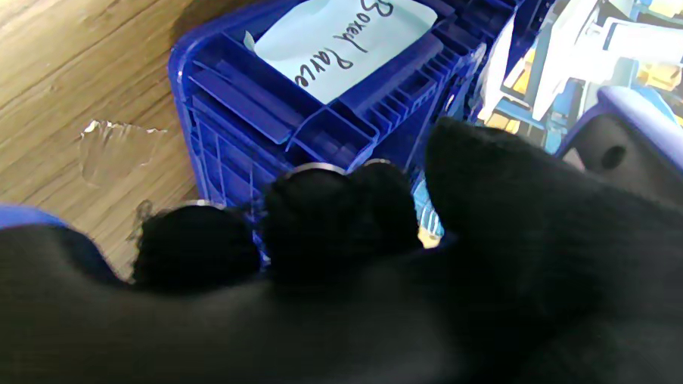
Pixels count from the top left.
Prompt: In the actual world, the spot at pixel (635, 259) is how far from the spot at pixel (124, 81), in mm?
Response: about 281 mm

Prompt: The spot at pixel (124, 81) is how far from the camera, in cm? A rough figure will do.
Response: about 26 cm

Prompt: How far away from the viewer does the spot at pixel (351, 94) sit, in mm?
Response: about 260 mm

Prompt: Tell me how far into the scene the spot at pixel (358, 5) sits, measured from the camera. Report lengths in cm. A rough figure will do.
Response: about 33 cm

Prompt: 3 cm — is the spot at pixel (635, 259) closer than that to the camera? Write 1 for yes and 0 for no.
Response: 0

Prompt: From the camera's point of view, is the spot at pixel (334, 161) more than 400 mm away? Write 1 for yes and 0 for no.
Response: 0

